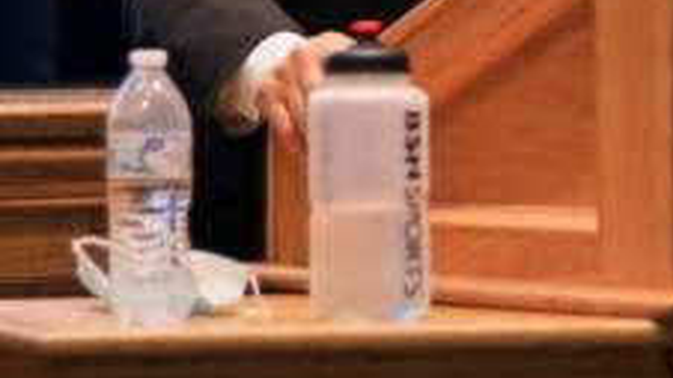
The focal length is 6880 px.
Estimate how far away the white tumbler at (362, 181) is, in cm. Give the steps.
Edge pixels: (369, 41), (368, 323)
Physical span ≈ 17.8 cm
Span in pixels = sqrt((369 - 368)^2 + (323 - 41)^2) = 282 px
Depth = focal length * physical span / span in pixels = 6880 * 17.8 / 282 = 434.3 cm
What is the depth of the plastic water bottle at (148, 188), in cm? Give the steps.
Edge pixels: (148, 48), (148, 325)
Physical span ≈ 17.8 cm
Span in pixels = 325 - 48 = 277 px
Depth = focal length * physical span / span in pixels = 6880 * 17.8 / 277 = 442.1 cm
